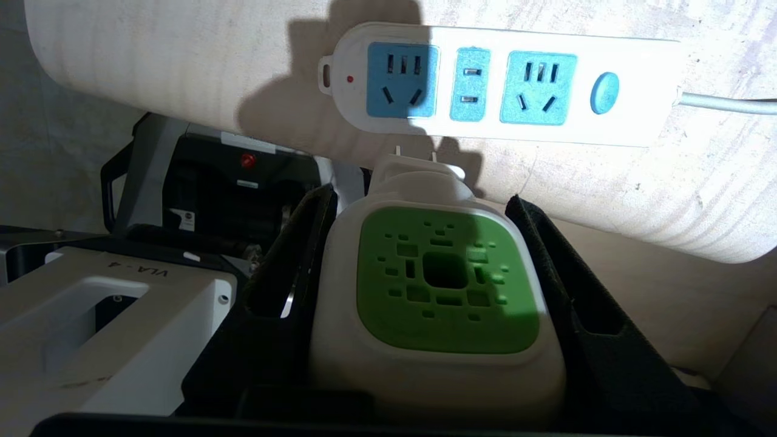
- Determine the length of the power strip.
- approximately 17.7 cm
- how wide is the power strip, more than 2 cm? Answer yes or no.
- yes
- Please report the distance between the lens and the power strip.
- approximately 18.4 cm
